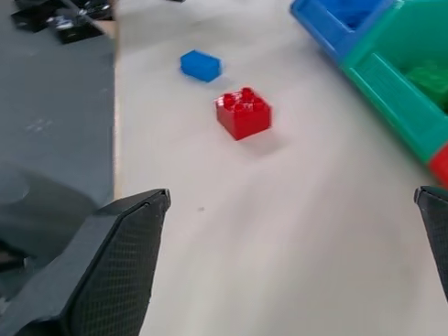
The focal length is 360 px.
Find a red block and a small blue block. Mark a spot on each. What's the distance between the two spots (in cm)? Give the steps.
Red block: pixel (243, 113), depth ~ 26.0 cm
Small blue block: pixel (198, 65), depth ~ 30.9 cm
Offset across the image ~ 6.5 cm
Depth offset = 30.9 - 26.0 = 4.9 cm
Straight-line distance = sqrt(offset across the image**2 + depth offset**2) = sqrt(6.5**2 + 4.9**2) = 8.1 cm
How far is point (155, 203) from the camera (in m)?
0.095
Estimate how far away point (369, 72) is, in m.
0.273
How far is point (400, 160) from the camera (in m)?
0.258
